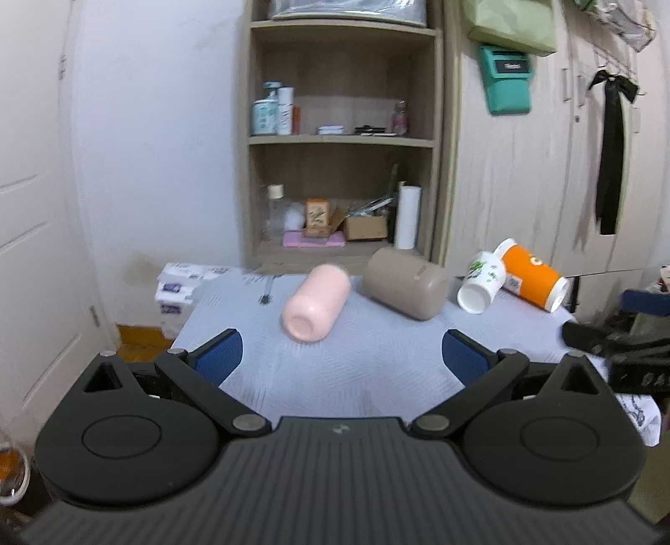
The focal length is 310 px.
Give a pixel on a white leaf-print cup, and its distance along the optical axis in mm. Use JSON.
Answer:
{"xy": [480, 282], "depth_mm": 404}

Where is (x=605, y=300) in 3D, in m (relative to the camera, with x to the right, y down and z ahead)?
(1.083, 0.171, 0.911)

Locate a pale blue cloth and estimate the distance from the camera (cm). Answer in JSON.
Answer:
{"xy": [377, 369], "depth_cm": 31.8}

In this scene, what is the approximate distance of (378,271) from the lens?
418mm

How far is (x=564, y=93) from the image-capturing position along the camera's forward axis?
601mm

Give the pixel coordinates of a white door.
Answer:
(29, 210)

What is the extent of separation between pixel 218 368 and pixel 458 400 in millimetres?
92

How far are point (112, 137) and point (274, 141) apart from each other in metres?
0.813

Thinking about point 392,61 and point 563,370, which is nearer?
point 563,370

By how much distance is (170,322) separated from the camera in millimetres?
901

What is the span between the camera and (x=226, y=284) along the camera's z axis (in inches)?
18.89

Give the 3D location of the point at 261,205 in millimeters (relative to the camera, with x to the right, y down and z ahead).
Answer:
(-220, -152, 874)

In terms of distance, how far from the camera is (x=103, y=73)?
820 mm

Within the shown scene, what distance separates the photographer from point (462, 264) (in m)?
0.781

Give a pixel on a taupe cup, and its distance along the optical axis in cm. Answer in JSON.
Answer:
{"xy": [404, 288], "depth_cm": 39.2}

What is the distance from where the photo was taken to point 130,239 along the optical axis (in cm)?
110.4

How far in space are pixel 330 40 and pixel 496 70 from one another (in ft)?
1.487

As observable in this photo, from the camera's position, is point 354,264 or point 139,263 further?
point 139,263

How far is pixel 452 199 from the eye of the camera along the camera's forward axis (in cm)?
71.7

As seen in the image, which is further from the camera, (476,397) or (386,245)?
(386,245)

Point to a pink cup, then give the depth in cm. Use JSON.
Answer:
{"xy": [316, 307], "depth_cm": 34.2}

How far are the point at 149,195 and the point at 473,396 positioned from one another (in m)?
1.280

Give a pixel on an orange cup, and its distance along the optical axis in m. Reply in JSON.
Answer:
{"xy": [532, 275], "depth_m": 0.431}
